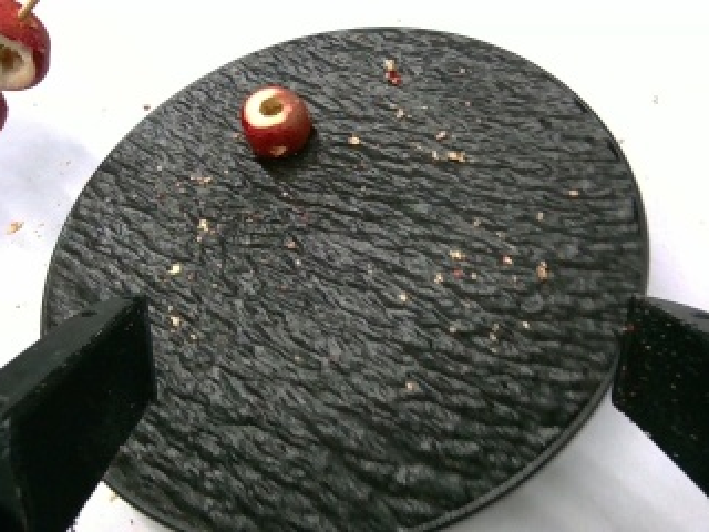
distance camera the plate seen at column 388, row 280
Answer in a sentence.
The plate seen at column 388, row 280 has a depth from the camera of 167 millimetres.
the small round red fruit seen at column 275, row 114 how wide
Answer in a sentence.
Side to side, the width of the small round red fruit seen at column 275, row 114 is about 27 millimetres.
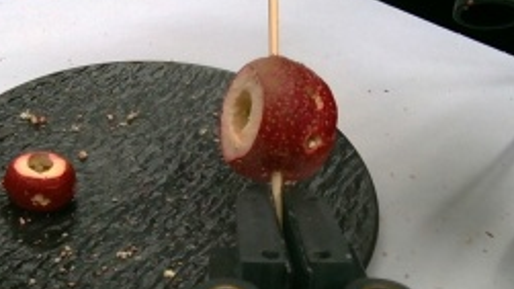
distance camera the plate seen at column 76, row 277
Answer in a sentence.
The plate seen at column 76, row 277 has a depth from the camera of 174 millimetres.
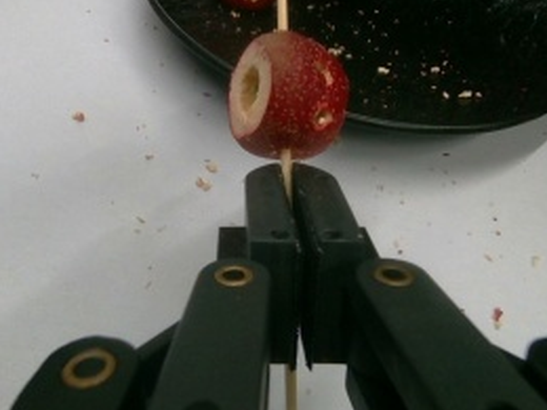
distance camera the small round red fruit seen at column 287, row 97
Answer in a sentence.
The small round red fruit seen at column 287, row 97 has a depth from the camera of 89 millimetres.
